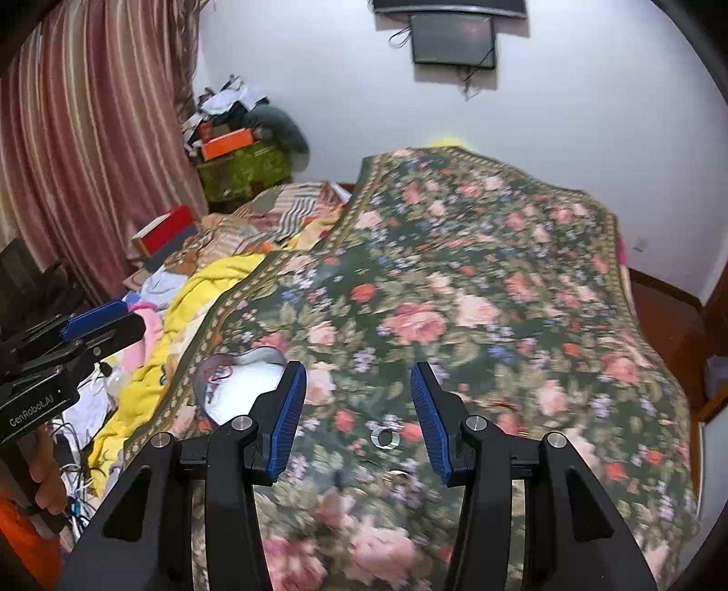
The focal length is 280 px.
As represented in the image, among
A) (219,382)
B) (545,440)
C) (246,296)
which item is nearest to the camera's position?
(545,440)

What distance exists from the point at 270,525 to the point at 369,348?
200 millimetres

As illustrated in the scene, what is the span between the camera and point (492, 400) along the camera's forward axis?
0.231 meters

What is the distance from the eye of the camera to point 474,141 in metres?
1.174

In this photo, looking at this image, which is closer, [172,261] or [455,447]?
[455,447]

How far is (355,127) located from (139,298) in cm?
137.3

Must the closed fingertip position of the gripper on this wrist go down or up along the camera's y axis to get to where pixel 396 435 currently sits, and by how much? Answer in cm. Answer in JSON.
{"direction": "down", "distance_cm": 8.3}

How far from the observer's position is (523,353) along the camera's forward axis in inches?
9.72

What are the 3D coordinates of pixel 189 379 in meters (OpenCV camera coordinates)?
(-0.222, 0.106, 0.320)

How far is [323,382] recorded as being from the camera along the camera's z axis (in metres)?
0.269

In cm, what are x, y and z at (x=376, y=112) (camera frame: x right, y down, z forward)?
(11.8, -102.0, 126.9)

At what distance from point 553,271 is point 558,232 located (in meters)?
0.130

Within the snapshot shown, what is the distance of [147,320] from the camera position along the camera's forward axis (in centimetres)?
53.0

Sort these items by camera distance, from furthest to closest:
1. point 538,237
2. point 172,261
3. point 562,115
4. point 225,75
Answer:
1. point 225,75
2. point 562,115
3. point 172,261
4. point 538,237

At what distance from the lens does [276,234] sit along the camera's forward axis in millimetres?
920

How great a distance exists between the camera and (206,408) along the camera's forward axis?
0.719 ft

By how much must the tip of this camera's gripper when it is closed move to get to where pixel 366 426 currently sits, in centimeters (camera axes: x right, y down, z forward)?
(1.0, 7.7, 10.7)

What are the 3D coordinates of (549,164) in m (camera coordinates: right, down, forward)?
(0.994, -0.695, 1.049)

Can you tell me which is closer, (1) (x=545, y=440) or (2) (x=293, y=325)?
(1) (x=545, y=440)

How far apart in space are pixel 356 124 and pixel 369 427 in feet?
5.192

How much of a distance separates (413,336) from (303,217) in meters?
0.809

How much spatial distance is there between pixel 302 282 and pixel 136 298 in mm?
718

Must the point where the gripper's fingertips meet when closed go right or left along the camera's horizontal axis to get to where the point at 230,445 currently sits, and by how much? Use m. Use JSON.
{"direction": "left", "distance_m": 0.034}

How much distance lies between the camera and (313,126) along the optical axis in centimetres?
145.3

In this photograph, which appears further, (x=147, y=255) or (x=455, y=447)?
(x=147, y=255)

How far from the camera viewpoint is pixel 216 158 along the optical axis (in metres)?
1.290

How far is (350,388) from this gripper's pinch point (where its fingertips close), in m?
0.147
